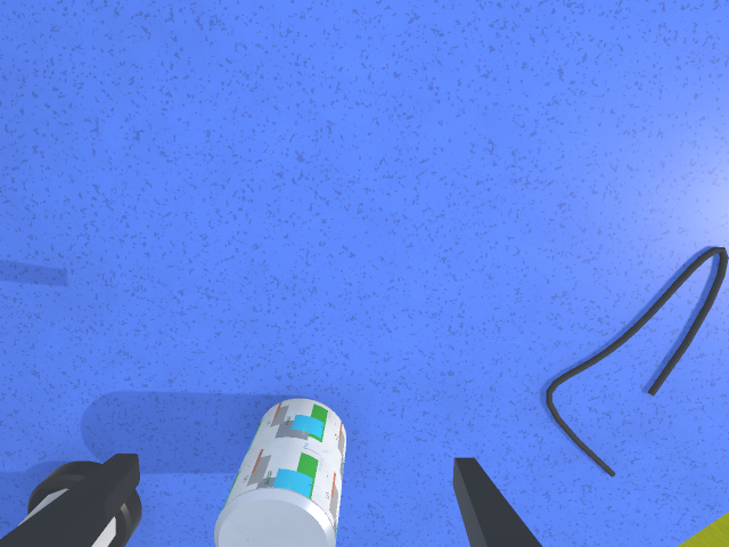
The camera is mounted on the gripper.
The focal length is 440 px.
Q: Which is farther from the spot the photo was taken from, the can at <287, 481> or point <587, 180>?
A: That's point <587, 180>.
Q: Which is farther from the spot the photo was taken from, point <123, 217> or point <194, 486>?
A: That's point <194, 486>.
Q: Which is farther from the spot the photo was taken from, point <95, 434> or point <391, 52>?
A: That's point <95, 434>.
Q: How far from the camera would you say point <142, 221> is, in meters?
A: Maybe 0.327 metres.
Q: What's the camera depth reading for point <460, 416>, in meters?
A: 0.360 metres from the camera.
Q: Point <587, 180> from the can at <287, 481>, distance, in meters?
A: Somewhere around 0.285 metres.
